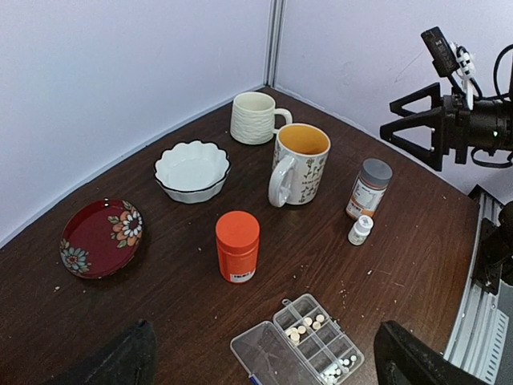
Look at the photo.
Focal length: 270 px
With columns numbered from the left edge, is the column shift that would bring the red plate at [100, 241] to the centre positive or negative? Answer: positive
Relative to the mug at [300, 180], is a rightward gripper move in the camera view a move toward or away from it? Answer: toward
